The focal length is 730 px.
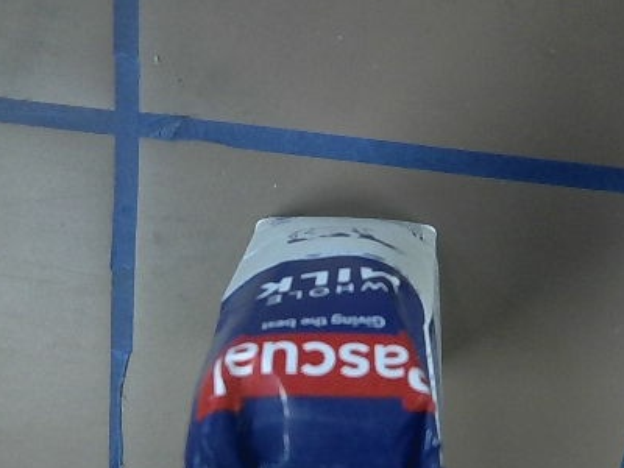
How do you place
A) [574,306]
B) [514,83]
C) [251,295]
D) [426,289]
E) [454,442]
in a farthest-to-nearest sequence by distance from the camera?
[454,442]
[574,306]
[514,83]
[426,289]
[251,295]

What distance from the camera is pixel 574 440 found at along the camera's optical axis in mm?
320

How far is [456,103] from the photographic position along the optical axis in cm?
28.6

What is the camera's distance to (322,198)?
11.83 inches

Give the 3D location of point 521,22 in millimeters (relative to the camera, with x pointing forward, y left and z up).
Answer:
(276, -79, 79)

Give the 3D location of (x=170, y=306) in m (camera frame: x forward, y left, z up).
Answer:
(0.319, 0.062, -0.032)

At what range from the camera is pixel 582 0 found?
10.74 inches

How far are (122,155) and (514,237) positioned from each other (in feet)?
0.539

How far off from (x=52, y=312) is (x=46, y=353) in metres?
0.021

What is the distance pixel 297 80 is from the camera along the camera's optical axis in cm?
28.9

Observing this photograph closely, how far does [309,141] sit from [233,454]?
17.8 cm

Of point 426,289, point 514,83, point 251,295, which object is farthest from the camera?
point 514,83

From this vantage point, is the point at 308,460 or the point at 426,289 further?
the point at 426,289

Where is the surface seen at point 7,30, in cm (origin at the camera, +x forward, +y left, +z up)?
(29.4, 11.9, 7.9)

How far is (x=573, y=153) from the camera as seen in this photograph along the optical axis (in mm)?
287

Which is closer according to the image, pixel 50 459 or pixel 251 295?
pixel 251 295

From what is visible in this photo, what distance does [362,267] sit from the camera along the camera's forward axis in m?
0.183

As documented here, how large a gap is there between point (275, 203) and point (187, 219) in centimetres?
3.8

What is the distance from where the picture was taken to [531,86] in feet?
0.926

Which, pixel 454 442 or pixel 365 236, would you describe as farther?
pixel 454 442

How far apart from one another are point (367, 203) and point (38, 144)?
5.40 inches

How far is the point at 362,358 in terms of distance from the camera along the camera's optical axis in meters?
0.144

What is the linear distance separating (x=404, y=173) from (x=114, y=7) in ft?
0.424
